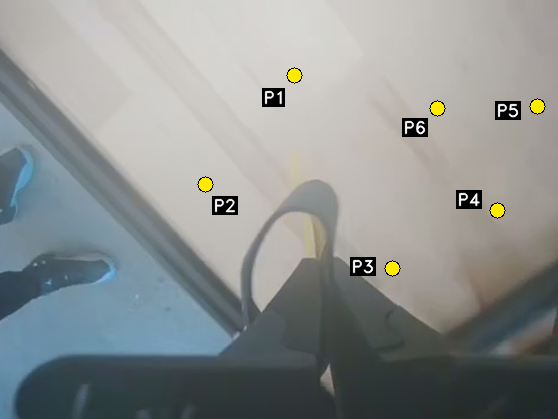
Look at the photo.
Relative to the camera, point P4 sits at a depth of 27 cm.
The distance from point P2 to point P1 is 10 cm.
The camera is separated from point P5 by 25 cm.
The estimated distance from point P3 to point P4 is 9 cm.
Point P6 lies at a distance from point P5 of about 7 cm.
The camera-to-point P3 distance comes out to 29 cm.
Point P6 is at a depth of 26 cm.
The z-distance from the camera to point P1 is 26 cm.
